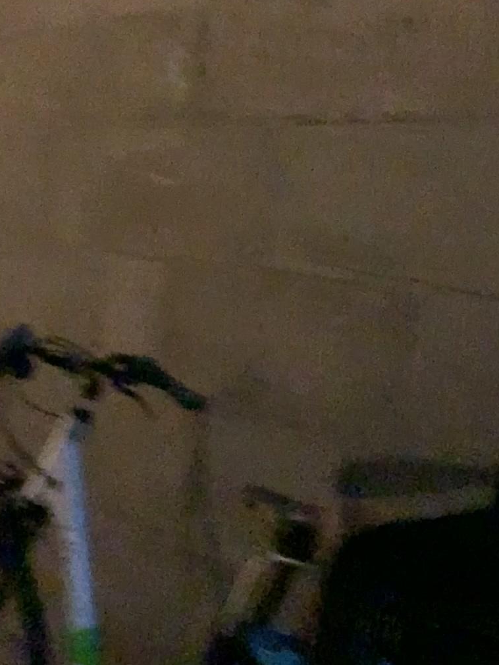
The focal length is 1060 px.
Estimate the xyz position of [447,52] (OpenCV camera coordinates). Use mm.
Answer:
(341, -480, 1796)

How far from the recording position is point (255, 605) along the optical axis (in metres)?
1.67

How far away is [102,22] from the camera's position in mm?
2544

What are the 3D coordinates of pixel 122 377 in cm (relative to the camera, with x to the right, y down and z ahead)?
(-27, 10, 222)

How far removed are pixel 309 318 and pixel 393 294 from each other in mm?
200

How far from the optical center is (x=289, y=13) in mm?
2076

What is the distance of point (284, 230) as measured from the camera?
2.06 meters

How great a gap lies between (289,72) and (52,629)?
54.4 inches

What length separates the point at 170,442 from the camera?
2.29 m

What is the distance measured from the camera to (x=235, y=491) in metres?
2.13

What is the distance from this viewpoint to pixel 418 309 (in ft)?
5.97

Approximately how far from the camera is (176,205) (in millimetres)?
2316

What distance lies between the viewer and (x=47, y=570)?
2546mm

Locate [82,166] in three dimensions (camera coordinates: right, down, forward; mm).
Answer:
(-414, -412, 2577)
